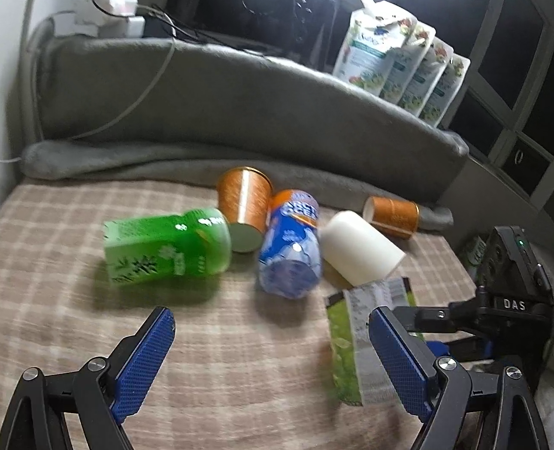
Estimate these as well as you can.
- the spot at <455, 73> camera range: 45.5 centimeters
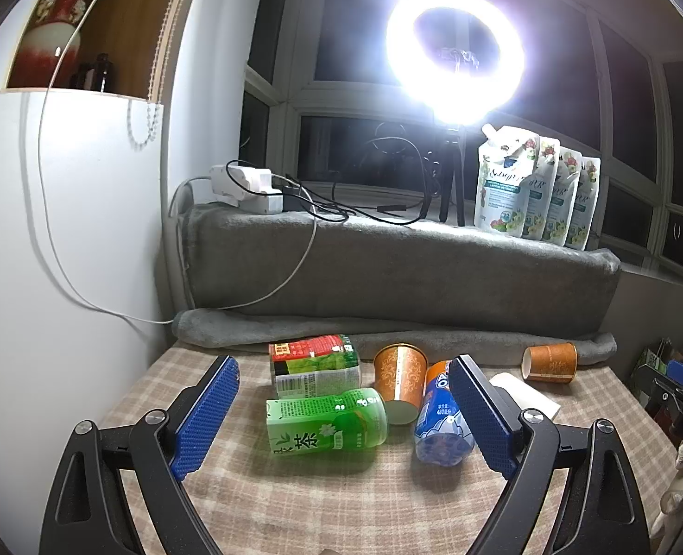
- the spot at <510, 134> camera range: 43.1 centimeters
